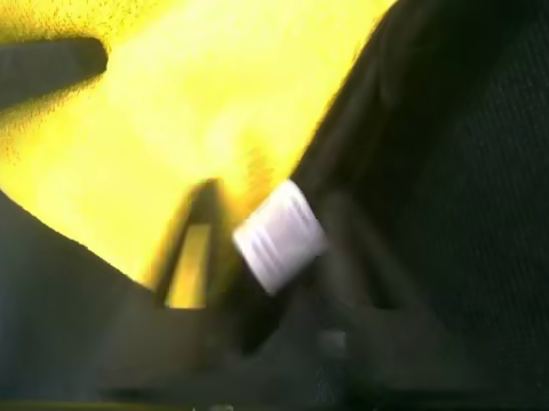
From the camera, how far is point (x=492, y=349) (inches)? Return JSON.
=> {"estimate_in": 4.9}
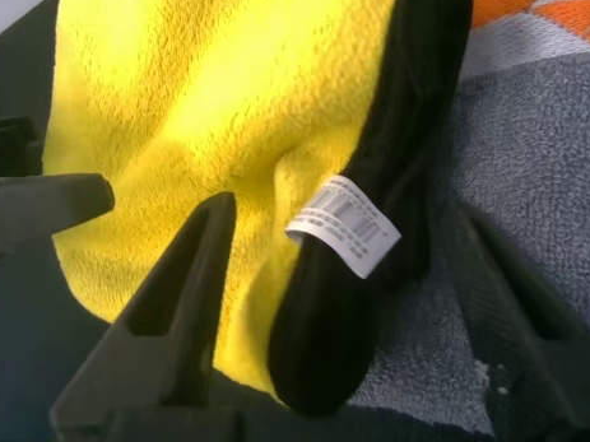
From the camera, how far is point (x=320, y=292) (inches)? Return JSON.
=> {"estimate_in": 4.1}
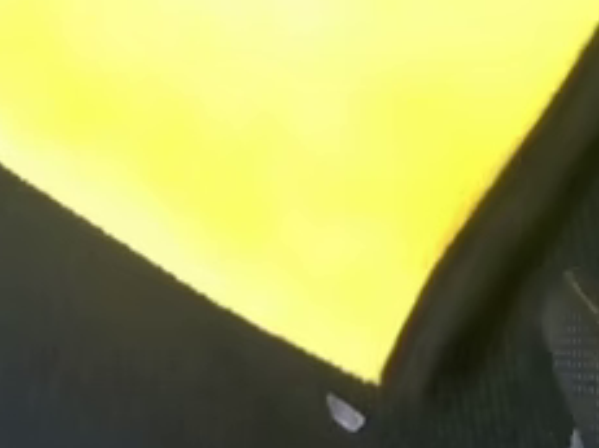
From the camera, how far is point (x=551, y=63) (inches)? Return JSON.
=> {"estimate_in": 5.8}
